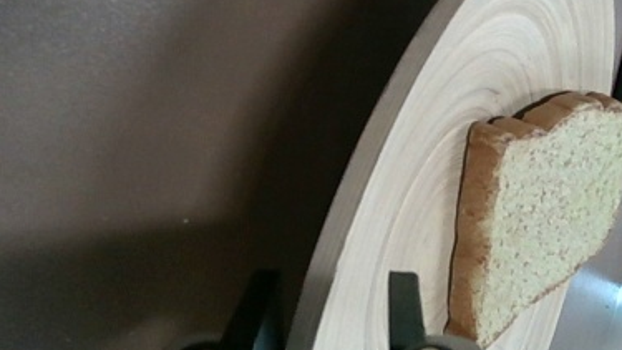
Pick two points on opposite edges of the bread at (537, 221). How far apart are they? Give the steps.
Real size: about 11.4 cm
Endpoints: (525, 309), (556, 93)
Apparent size = sqrt((556 - 525)^2 + (309 - 93)^2) = 218 px
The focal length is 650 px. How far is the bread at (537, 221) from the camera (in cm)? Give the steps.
Distance = focal length * real size / apparent size = 650 * 11.4 / 218 = 34.0 cm
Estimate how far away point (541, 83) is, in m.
0.322
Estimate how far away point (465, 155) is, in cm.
28.4
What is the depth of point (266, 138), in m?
0.195
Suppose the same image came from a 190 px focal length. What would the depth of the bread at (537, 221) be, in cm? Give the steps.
Distance = focal length * real size / apparent size = 190 * 11.4 / 218 = 9.9 cm
